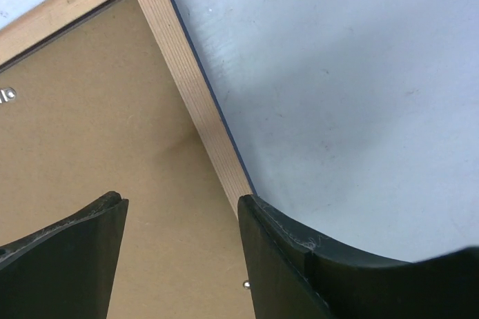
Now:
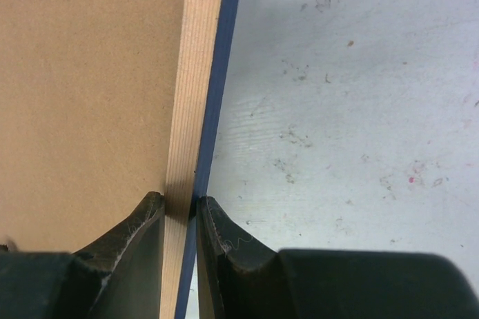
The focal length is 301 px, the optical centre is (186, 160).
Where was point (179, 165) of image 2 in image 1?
moved
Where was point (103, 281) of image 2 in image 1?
on the gripper
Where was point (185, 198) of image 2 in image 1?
moved
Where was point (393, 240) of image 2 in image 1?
out of view
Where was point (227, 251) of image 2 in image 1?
on the gripper
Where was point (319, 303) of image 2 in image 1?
on the gripper
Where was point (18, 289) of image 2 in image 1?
on the gripper
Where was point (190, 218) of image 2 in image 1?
on the gripper
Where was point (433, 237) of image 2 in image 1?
out of view
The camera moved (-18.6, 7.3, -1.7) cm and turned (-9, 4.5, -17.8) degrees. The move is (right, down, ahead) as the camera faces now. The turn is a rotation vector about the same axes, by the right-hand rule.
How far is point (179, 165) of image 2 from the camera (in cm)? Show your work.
Match in image 1: it moved, so can't triangulate
Depth ≈ 14.5 cm
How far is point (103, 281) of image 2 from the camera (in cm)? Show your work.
Match in image 1: it moves with the camera, so can't triangulate
Depth ≈ 4.6 cm
